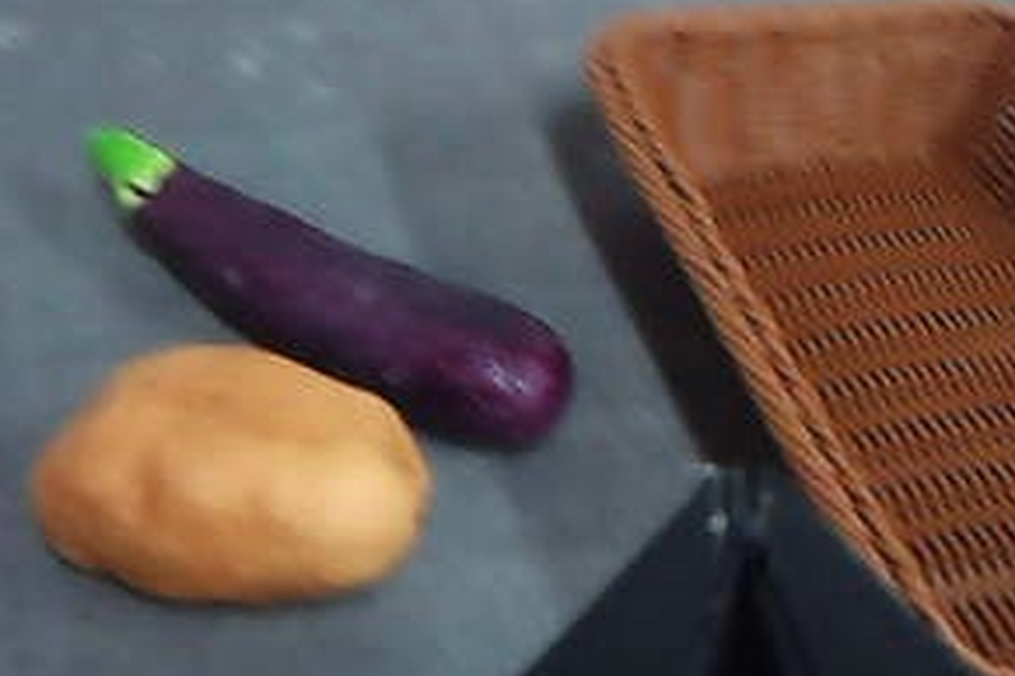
Could you tell me how long the potato is in the real world? A rough figure will do. -> Around 92 millimetres, longest side.
Give me the width of the potato, please. A rough figure will do. -> Somewhere near 61 millimetres.
How far is the potato from me, looking through this camera? A rough figure will do. -> Roughly 372 millimetres from the viewpoint.
